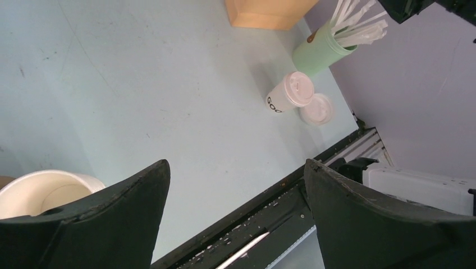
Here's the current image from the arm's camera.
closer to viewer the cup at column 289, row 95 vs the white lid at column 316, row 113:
The cup.
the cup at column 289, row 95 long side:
124 mm.
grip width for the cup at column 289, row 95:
78 mm.
